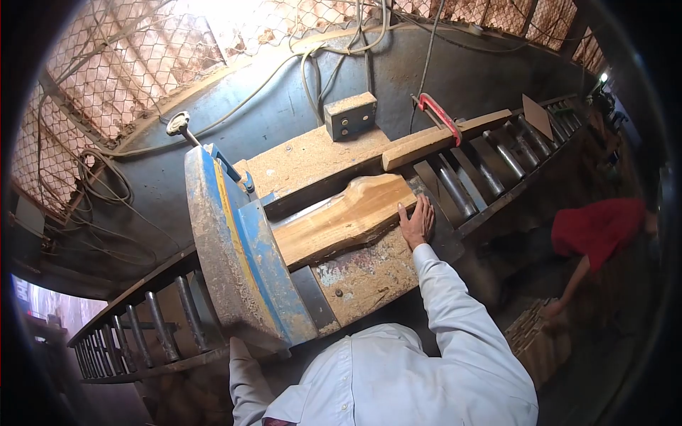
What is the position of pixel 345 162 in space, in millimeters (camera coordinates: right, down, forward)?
(19, -189, 729)

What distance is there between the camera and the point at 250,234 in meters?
0.513

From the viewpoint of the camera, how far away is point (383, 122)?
4.379 ft

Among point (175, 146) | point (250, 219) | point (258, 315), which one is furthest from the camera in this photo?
point (175, 146)

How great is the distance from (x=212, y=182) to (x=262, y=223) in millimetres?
164

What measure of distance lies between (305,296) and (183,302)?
467mm

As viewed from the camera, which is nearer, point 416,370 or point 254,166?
point 416,370

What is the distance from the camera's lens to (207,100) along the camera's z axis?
64.5cm

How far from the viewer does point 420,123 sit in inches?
66.83

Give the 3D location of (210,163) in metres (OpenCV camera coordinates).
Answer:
(-0.308, -0.128, 0.441)

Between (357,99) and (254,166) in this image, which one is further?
(254,166)

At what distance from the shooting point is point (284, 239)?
0.625 metres

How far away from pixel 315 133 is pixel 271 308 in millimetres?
647

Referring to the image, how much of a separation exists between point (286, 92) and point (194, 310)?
37.21 inches

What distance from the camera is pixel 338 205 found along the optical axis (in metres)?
0.665

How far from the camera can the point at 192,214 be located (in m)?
0.352

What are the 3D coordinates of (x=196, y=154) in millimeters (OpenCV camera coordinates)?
(-321, -140, 396)

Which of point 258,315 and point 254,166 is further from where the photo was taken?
point 254,166

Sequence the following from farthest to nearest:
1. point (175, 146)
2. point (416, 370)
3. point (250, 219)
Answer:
point (175, 146)
point (250, 219)
point (416, 370)

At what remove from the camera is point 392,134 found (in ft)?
5.007

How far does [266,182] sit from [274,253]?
340 mm

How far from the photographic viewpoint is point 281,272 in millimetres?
483

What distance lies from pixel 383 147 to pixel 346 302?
528 mm
